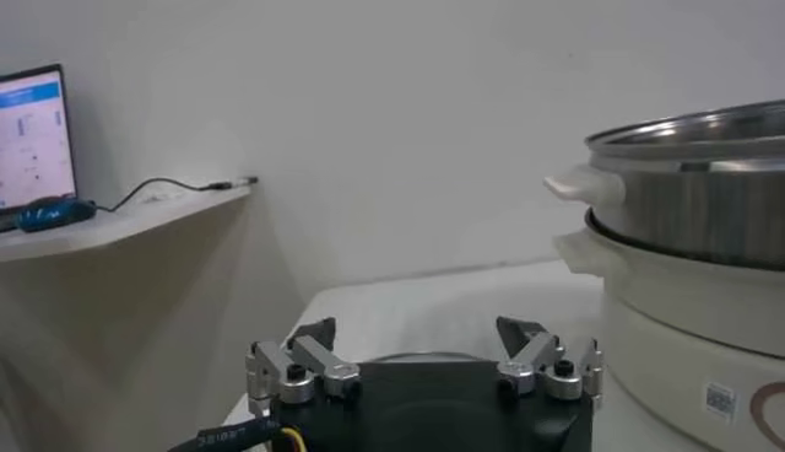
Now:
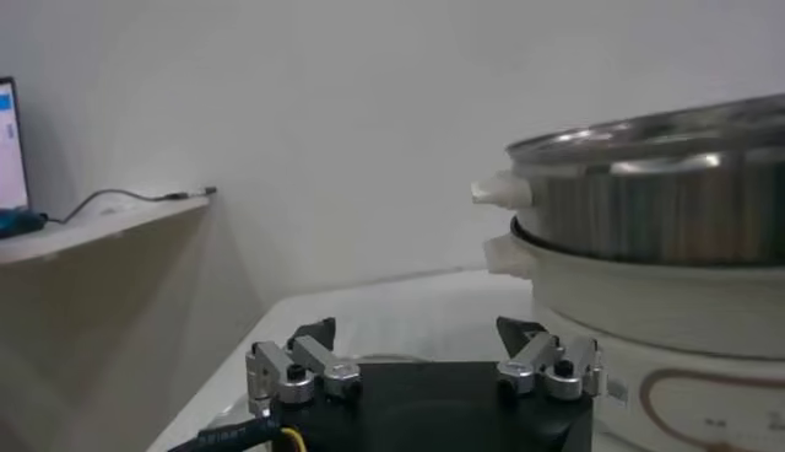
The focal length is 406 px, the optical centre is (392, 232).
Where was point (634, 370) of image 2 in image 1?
[747, 381]
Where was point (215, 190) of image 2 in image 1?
[256, 180]
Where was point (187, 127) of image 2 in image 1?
[229, 115]
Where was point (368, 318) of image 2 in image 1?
[414, 313]
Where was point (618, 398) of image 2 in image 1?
[721, 410]
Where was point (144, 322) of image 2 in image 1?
[183, 310]
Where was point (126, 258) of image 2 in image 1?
[167, 246]
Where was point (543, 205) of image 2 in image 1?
[634, 202]
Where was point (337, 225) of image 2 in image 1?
[379, 217]
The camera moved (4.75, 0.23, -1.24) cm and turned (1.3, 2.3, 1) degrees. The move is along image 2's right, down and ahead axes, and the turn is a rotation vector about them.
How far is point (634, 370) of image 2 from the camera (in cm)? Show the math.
Match in image 1: (747, 381)
Lens distortion: small
With the camera's turn undone = (747, 381) rotated by (-1.3, -2.3, -1) degrees = (724, 380)
Shift in x = 724 − 634 = 90 px
Pixels from centre = 724 − 392 = 332 px
Depth = (focal length × move right − pixels from centre × move ahead) / shift = (406 × 4.75 − 332 × (-1.24)) / 90 = (1928.5 − (-411.68)) / 90 = 2340.18 / 90 = 26.0 cm
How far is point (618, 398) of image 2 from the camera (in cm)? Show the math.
Match in image 1: (721, 410)
Lens distortion: small
With the camera's turn undone = (721, 410) rotated by (-1.3, -2.3, -1) degrees = (701, 410)
Shift in x = 701 − 618 = 83 px
Pixels from centre = 701 − 392 = 309 px
Depth = (focal length × move right − pixels from centre × move ahead) / shift = (406 × 4.75 − 309 × (-1.24)) / 83 = (1928.5 − (-383.16)) / 83 = 2311.66 / 83 = 27.9 cm
